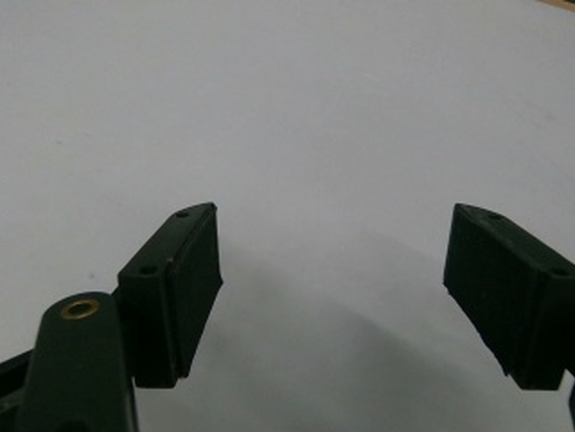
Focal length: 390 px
**Question:** Between pixel 211,117 and pixel 189,332, what's the distance (centimetres)? A rough figure will do. Say it as you would aloud.
**Answer:** Eleven centimetres.

**Question:** Tell me the distance between pixel 198,323 and pixel 554,179. (in centimetres) A rough figure will do. Say it as you would aloud.
**Answer:** Seventeen centimetres.

**Question:** what is the distance from camera to pixel 211,117 minus the distance to pixel 184,308
(in centimetres) A rough figure will do. Say it as you would aloud.
**Answer:** Nine centimetres.

**Question:** How much extra distance from the camera does pixel 554,179 have compared with pixel 189,332 (centimetres)? A rough figure will do. Say it as you would aloud.
**Answer:** Nine centimetres.

**Question:** What's the range from the camera to pixel 203,242 (centimetres)? A rough figure will do. Say it as you would aloud.
**Answer:** Nine centimetres.

**Question:** Check whether the distance from the camera to pixel 252,310 exceeds 7 centimetres. (Y/N)
**Answer:** Y.

**Question:** distance from camera to pixel 198,323 (centimetres)? A rough figure will do. Say it as you would aloud.
**Answer:** Eight centimetres.

**Question:** Report the point-to-point distance between pixel 252,310 and pixel 184,308. (in centimetres) A rough figure will do. Say it as you would aloud.
**Answer:** Four centimetres.

